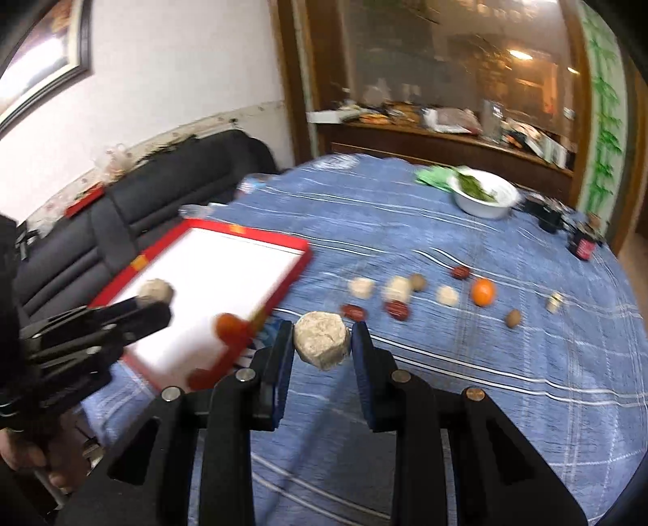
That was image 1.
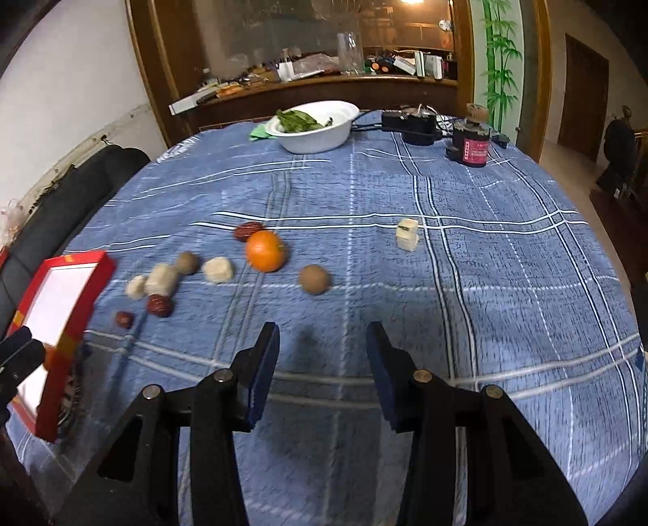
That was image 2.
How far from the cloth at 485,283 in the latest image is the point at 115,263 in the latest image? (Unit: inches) 15.4 inches.
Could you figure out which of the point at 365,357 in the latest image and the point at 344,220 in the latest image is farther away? The point at 344,220 in the latest image.
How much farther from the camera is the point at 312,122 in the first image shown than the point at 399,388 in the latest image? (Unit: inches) 37.7 inches.
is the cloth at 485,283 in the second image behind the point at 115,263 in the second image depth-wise No.
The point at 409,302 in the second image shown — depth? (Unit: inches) 6.0 inches.
